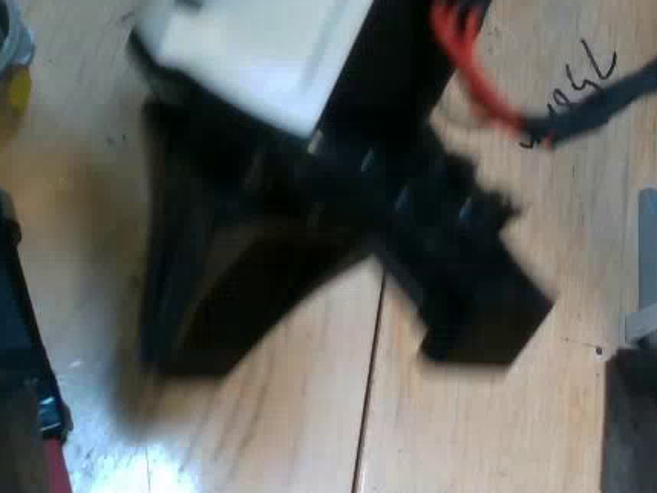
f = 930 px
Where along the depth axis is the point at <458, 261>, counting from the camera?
16.2 cm

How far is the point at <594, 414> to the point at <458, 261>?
20.0 cm

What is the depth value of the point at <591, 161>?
37.9 cm

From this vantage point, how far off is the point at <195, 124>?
19.6 cm

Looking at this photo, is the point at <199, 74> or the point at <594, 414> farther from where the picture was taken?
the point at <594, 414>

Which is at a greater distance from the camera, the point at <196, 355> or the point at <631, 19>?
the point at <631, 19>

